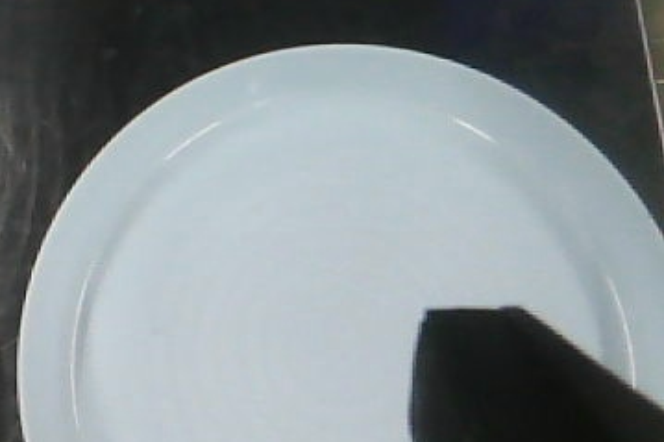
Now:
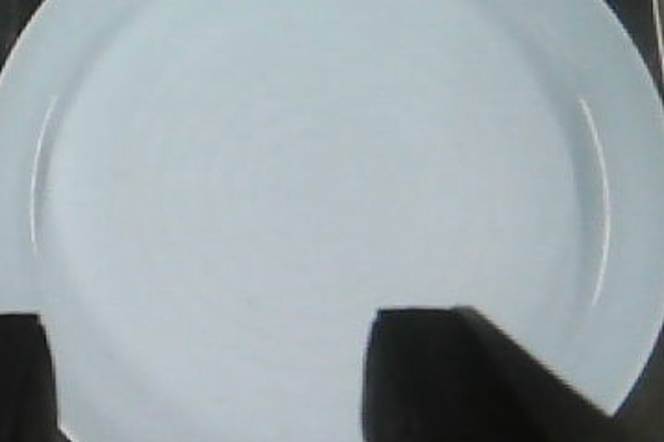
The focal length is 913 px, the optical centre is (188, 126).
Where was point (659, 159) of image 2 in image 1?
out of view
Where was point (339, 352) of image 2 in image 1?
out of view
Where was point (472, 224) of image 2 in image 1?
hidden
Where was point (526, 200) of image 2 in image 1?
hidden
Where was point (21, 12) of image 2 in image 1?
[66, 170]
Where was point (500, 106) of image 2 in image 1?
[523, 270]
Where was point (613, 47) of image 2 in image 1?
[629, 217]
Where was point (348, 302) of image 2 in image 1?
out of view
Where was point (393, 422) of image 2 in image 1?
on the gripper
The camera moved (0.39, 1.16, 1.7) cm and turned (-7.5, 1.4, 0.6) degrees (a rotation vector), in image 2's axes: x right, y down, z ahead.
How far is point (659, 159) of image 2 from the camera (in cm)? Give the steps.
In image 1: out of view, so can't triangulate
Estimated depth ≈ 23.9 cm
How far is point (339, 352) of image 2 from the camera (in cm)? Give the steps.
In image 1: out of view, so can't triangulate
Estimated depth ≈ 24.6 cm
